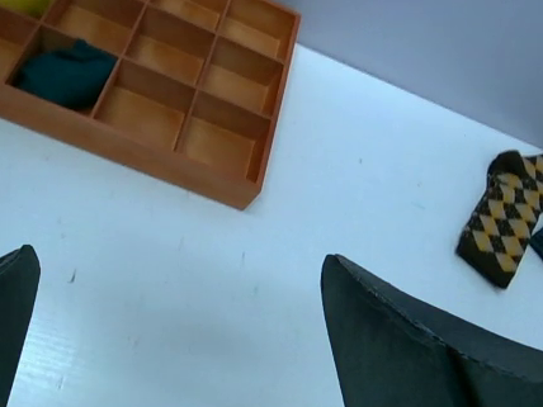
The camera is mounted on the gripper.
Query: quick one: does the teal fabric seen at column 69, row 76 have to move left or right to line up with the gripper?
A) left
B) right
Result: B)
Query: Moving the teal fabric seen at column 69, row 76 horizontally to reach the wooden divider tray seen at column 184, row 112: right or left?
A) right
B) left
Result: A)
Query: Would moving the gripper ahead by 70 centimeters carry its fingertips past the teal fabric seen at column 69, row 76?
A) Yes
B) No
Result: A)
